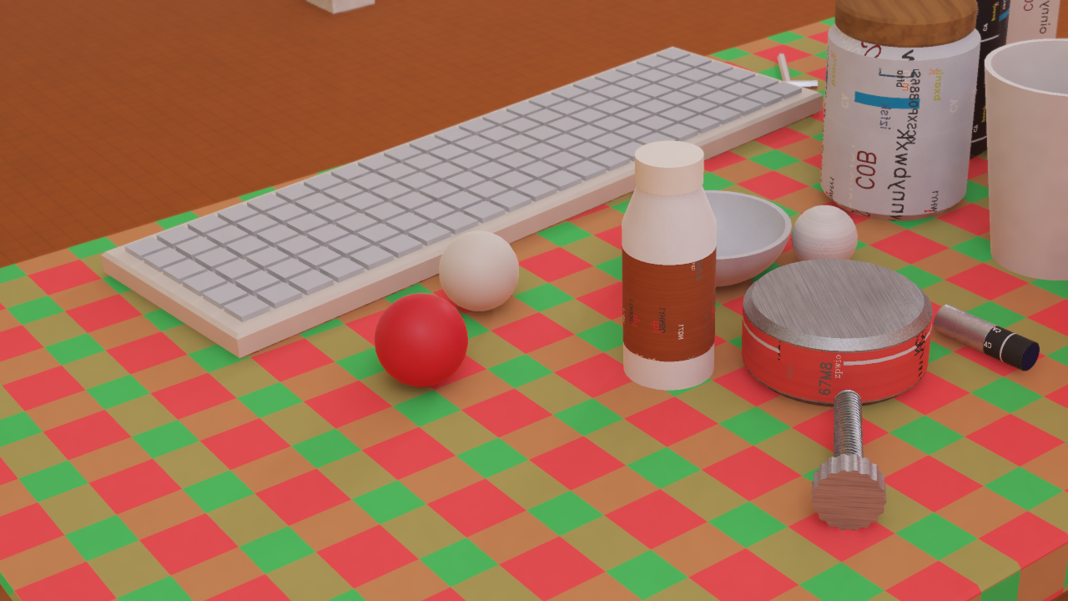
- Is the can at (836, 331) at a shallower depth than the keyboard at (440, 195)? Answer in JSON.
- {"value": true}
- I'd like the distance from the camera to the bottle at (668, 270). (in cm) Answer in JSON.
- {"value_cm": 72.2}
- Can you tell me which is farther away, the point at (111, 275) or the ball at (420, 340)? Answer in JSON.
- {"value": "point at (111, 275)"}
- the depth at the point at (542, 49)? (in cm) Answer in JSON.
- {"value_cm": 301.8}
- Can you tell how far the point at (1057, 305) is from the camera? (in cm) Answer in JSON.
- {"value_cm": 80.8}
